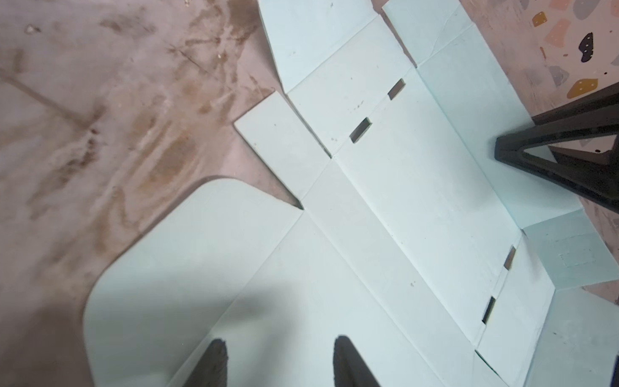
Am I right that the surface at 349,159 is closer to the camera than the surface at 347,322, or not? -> no
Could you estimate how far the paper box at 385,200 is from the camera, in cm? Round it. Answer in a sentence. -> The camera's distance to the paper box at 385,200 comes out to 17 cm.
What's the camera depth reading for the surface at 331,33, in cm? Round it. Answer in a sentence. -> Along the camera's viewing axis, the surface at 331,33 is 17 cm out.
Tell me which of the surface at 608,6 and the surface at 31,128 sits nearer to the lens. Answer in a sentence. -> Comparing the surface at 608,6 and the surface at 31,128, the smaller distance from the camera belongs to the surface at 31,128.
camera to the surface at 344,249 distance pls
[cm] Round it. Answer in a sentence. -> The surface at 344,249 appears at a camera distance of 14 cm.
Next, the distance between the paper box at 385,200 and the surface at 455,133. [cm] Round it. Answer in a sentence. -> Measured in 3D, the distance from the paper box at 385,200 to the surface at 455,133 is 11 cm.
